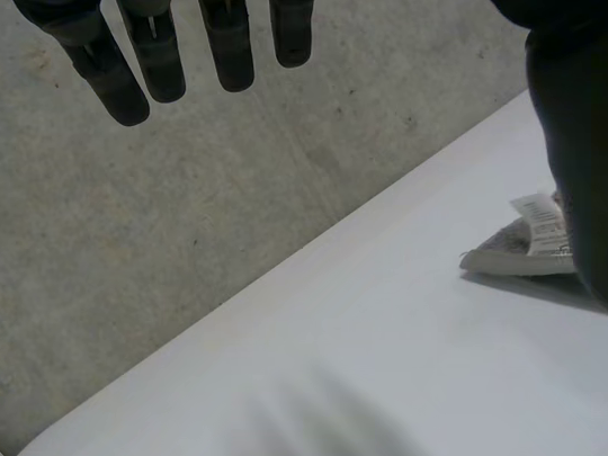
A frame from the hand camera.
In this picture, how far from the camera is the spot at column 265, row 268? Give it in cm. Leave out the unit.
69.2
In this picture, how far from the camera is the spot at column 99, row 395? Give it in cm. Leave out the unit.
59.8
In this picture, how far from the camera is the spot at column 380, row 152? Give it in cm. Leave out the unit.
75.5
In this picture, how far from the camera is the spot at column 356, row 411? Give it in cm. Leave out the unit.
33.1
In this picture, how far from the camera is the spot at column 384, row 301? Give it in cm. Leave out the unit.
43.8
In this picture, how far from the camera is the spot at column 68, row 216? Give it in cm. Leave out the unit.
59.3
